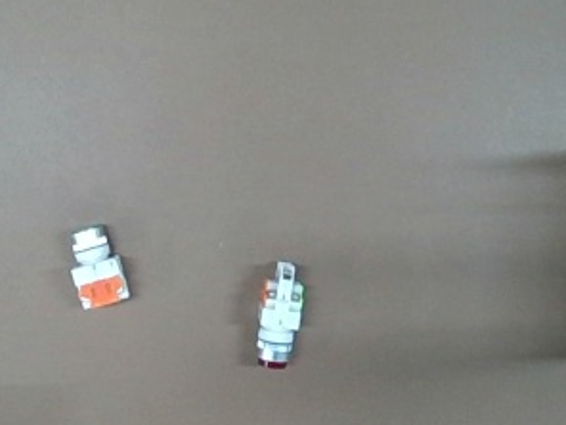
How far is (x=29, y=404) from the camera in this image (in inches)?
23.20

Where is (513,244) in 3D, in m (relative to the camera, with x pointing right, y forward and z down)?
(0.190, 0.639, 0.027)

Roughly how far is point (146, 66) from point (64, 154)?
0.317 ft

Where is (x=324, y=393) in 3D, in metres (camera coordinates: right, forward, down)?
(0.034, 0.622, 0.152)

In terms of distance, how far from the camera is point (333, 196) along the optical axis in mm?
617

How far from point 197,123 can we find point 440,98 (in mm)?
199

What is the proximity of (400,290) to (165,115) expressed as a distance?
0.241 metres

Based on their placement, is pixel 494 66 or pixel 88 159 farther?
pixel 494 66

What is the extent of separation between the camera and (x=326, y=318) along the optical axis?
2.034 ft

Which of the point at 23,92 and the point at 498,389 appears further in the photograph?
the point at 498,389

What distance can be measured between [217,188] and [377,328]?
177 mm

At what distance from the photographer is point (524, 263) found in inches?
25.23

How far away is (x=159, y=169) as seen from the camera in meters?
0.597

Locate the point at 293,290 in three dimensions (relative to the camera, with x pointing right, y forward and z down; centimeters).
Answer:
(0.7, 58.5, 6.1)

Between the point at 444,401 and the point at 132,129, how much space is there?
0.345m

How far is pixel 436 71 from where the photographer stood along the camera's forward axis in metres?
0.625

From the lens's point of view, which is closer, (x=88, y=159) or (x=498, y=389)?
(x=88, y=159)

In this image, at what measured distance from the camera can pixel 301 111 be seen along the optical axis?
2.004ft

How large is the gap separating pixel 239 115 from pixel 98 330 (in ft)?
0.688

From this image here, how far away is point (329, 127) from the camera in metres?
0.614

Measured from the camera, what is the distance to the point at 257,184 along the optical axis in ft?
1.995
